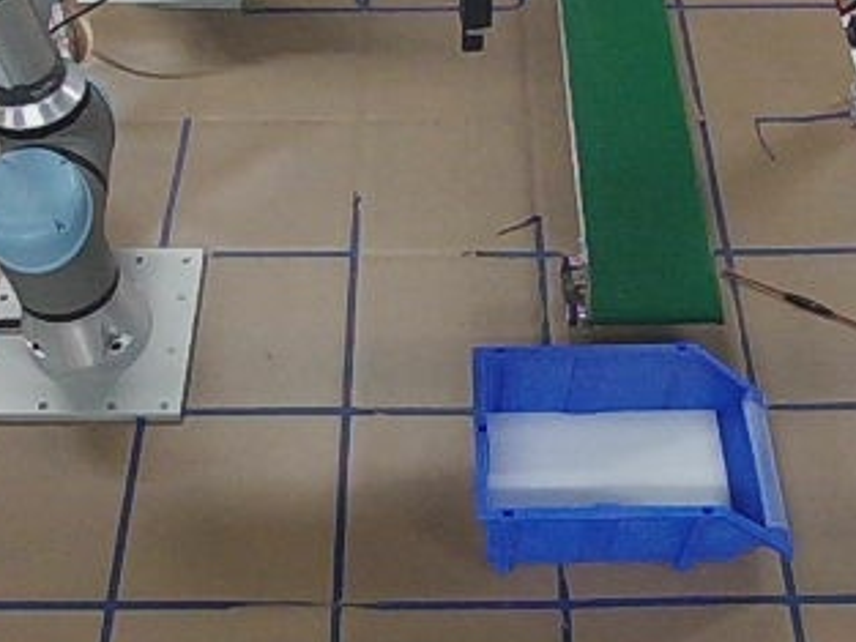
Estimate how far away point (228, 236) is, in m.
1.313
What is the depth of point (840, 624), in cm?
104.7
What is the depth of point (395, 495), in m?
1.127
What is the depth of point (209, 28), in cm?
151.4
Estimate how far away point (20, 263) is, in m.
1.043
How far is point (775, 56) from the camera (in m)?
1.480
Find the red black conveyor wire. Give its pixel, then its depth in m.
(799, 301), 1.253 m
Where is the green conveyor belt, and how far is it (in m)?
(646, 247), 1.211 m
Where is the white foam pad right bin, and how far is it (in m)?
(531, 457), 1.113 m
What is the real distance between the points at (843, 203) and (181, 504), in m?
0.934
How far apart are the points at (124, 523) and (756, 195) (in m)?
0.906
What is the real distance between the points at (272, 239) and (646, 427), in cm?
54.7
